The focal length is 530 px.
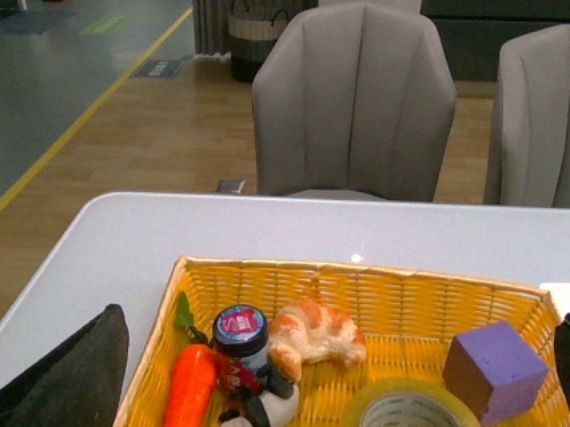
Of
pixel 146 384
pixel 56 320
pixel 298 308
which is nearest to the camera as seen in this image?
pixel 146 384

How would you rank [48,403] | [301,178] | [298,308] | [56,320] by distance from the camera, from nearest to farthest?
[48,403]
[298,308]
[56,320]
[301,178]

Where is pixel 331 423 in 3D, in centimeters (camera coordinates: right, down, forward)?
(4.0, 18.1, 45.8)

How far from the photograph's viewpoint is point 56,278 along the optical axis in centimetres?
65.0

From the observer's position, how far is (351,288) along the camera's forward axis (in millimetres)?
535

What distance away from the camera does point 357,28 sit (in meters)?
1.021

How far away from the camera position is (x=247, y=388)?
0.444 meters

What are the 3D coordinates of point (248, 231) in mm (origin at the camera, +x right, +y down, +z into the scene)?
(-50, 25, 742)

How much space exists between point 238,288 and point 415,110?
620 mm

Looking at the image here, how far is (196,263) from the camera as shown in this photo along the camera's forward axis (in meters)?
0.537

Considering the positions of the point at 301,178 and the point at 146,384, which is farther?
the point at 301,178

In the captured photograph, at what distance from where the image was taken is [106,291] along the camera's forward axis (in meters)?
0.629

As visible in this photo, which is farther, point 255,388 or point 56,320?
point 56,320

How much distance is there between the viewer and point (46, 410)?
0.239ft

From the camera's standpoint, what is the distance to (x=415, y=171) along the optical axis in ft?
3.428

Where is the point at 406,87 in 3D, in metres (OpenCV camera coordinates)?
(0.232, -0.241, 1.019)

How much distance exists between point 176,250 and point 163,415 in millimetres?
296

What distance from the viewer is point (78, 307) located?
0.603 meters

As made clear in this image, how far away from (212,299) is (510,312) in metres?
0.299

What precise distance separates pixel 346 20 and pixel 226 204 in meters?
0.464

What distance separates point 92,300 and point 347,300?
0.294 m

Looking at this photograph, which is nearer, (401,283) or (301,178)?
(401,283)

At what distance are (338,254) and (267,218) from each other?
13.1 cm
